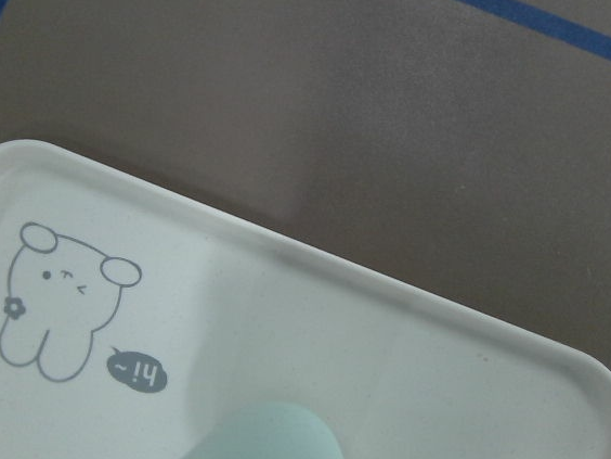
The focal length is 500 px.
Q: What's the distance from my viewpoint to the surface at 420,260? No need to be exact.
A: 9 in
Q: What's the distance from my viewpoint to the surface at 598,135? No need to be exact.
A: 9 in
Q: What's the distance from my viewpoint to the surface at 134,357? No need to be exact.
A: 9 in
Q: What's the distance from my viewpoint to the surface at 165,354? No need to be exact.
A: 9 in
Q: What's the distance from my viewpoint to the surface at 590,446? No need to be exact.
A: 9 in
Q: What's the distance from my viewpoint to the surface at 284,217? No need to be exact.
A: 9 in
